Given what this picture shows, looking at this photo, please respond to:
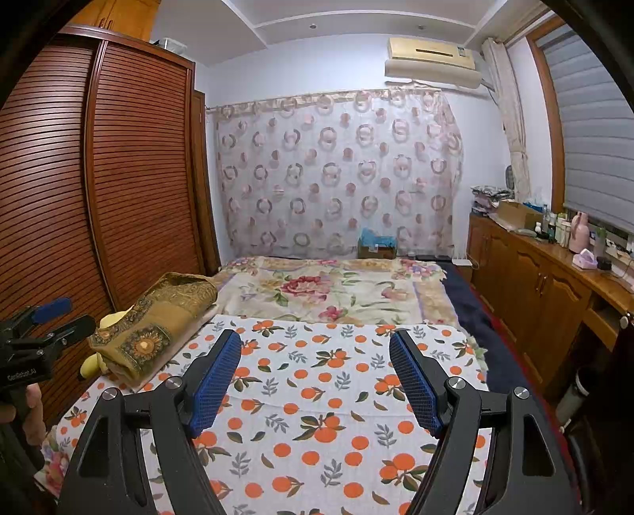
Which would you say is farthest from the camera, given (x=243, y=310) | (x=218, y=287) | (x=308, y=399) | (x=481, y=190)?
(x=481, y=190)

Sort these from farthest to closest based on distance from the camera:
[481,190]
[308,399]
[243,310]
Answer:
1. [481,190]
2. [243,310]
3. [308,399]

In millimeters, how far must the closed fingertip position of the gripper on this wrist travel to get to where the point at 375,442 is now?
223

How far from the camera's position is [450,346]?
0.384 meters

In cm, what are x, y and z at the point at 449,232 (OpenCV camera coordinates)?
(119.0, -32.7, 193.7)

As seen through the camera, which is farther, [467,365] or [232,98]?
[232,98]

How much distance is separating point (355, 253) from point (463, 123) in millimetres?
1616

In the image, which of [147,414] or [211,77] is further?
[211,77]

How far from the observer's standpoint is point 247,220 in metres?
2.228

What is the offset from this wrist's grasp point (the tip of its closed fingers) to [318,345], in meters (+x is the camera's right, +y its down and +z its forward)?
(0.004, 0.104, 0.305)

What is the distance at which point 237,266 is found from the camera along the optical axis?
4.930ft

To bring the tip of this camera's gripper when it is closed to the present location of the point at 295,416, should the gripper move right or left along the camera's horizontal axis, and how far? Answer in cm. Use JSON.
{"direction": "left", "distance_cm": 3.0}

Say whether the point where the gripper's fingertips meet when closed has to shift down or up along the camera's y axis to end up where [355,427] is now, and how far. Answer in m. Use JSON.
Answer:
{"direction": "down", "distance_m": 0.170}

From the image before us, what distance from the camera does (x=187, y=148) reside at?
3.621 feet

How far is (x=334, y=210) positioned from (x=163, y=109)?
1567mm

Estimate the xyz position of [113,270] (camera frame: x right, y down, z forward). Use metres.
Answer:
(-0.800, 0.004, 0.722)

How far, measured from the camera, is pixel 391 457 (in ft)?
0.709

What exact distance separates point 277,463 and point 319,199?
202.2 cm

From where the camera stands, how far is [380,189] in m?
1.953

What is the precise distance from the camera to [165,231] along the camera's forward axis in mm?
1042

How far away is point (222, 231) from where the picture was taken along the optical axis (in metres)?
2.300

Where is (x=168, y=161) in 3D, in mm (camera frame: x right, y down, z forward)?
(-750, -546, 987)

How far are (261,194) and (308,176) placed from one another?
0.454 meters

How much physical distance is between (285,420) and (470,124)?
95.73 inches

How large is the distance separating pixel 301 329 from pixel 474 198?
6.905 feet

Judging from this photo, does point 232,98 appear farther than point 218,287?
Yes

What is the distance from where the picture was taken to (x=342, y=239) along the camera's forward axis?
2163 millimetres
